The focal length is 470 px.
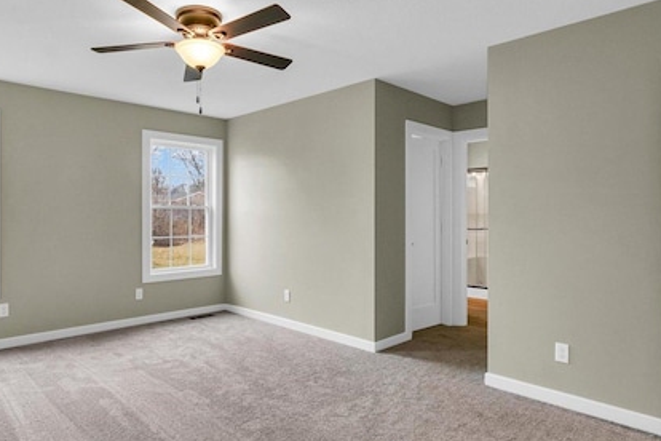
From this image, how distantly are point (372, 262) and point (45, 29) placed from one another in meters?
3.23

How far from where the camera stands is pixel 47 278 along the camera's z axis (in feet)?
15.0

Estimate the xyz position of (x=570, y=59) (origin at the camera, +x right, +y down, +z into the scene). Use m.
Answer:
(1.58, -1.07, 3.32)

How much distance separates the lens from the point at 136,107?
525 centimetres

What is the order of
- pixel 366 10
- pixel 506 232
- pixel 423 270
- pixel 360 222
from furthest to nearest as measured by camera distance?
pixel 423 270 → pixel 360 222 → pixel 506 232 → pixel 366 10

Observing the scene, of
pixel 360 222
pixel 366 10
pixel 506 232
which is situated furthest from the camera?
pixel 360 222

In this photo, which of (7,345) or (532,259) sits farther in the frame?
(7,345)

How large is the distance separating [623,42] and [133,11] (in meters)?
3.04

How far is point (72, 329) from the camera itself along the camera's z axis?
4743 mm

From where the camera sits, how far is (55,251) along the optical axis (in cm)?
462

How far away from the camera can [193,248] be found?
5936 millimetres

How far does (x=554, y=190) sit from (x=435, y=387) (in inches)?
65.1

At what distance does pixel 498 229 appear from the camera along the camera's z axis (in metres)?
3.69

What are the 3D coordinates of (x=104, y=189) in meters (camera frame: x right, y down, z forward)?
(-2.49, -0.34, 4.99)

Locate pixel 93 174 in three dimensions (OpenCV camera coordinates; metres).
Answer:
(-2.57, -0.49, 4.90)

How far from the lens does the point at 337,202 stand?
4.84 metres

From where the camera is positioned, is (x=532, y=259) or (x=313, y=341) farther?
(x=313, y=341)

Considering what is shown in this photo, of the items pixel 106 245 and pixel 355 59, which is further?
pixel 106 245

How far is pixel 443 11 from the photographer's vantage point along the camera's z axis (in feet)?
10.0

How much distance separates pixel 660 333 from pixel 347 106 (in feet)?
10.0

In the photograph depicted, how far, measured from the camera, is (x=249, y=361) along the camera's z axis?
13.4ft

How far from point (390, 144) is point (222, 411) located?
2864mm

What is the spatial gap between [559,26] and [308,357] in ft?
10.5
